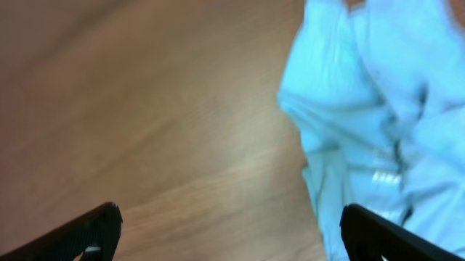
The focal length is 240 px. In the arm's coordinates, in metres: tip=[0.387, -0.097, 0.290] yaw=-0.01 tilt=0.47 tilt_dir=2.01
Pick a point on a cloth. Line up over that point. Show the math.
Cloth: pixel (372, 93)
Going straight down, the gripper lands at: (270, 148)
Offset right in the image: about 0.152 m
Offset up in the image: about 0.088 m
Image right, in the arm's axes = (cos(yaw), sin(yaw)) = (cos(-0.01), sin(-0.01)) = (1.000, -0.010)
Image up, in the arm's axes = (-sin(yaw), cos(yaw)) = (0.010, 1.000)
Move = offset right * image right + offset up * image up = 0.152 * (1.000, -0.010) + 0.088 * (0.010, 1.000) = (0.153, 0.086) m
Goal = tip + move = (0.387, -0.097) + (0.153, 0.086) = (0.540, -0.011) m
Length of the move = sqrt(0.153^2 + 0.086^2) = 0.176 m
Lined up already (within 0.02 m)? 0.176 >= 0.02, so no
